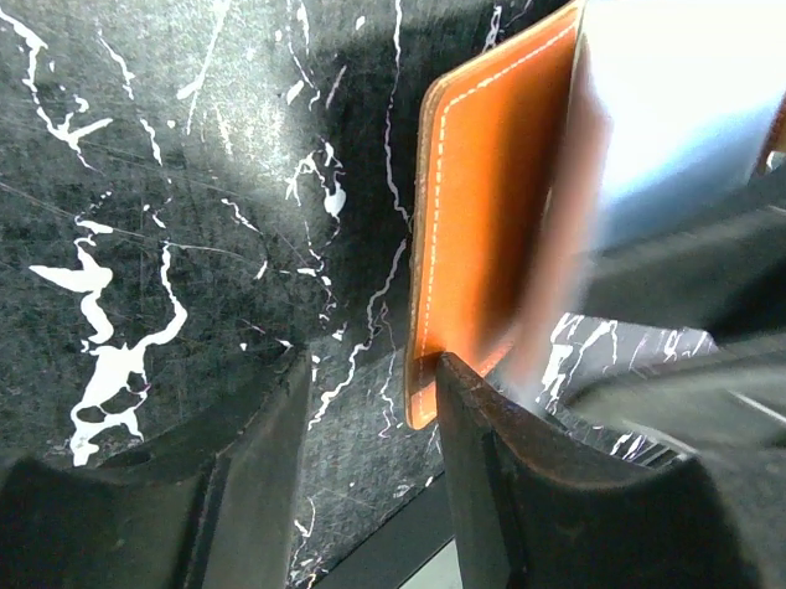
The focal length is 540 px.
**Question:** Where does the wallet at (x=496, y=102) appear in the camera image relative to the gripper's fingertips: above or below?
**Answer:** In the camera image, the wallet at (x=496, y=102) is above the gripper's fingertips.

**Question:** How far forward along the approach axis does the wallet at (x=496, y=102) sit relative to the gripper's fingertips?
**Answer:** 2.3cm or so.

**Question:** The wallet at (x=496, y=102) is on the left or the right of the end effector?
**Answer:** My answer: right.

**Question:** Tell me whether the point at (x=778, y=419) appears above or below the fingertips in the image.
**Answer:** In the image, the point at (x=778, y=419) is below the fingertips.

